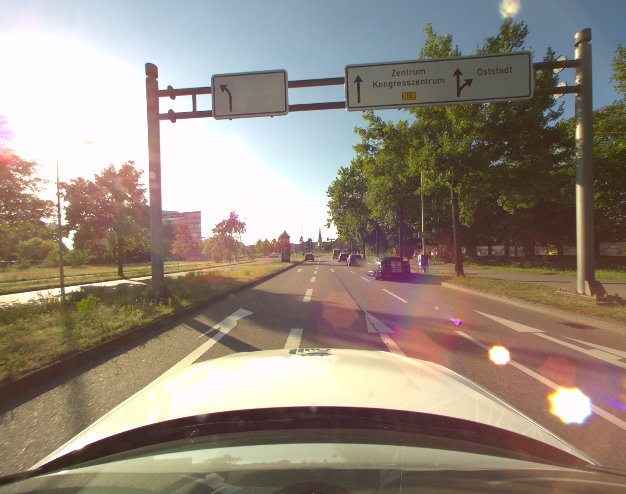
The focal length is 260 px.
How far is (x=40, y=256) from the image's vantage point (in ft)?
229

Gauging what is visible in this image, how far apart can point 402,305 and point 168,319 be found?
20.0ft

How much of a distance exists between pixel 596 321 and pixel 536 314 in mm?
1024

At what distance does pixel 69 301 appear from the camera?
22.1 ft

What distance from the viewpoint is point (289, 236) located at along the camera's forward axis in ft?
138

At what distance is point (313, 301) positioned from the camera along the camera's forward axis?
8.16 metres

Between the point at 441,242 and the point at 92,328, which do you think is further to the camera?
the point at 441,242

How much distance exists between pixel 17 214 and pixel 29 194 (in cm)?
241

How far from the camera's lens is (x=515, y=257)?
19809mm

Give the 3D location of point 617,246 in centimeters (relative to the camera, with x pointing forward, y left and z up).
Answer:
(1400, -1615, -1)

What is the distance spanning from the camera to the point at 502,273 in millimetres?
14575

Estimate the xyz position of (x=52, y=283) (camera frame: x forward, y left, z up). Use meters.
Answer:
(19.59, 20.63, -2.84)

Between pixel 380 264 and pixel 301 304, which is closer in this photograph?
pixel 301 304

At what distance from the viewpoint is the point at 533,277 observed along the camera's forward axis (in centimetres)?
1233

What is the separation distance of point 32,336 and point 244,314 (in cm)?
380

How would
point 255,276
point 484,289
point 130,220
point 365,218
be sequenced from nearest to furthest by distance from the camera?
1. point 484,289
2. point 255,276
3. point 130,220
4. point 365,218

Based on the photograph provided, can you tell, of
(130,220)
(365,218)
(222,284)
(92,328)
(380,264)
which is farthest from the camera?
(365,218)

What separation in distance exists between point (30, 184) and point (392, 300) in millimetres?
20346

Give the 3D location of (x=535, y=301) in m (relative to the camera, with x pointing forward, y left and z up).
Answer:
(7.10, -6.03, -1.48)

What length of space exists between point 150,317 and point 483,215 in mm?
24489

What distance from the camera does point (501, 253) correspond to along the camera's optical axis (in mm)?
20920

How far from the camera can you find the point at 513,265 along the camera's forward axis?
1978 cm

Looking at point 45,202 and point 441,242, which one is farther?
point 441,242
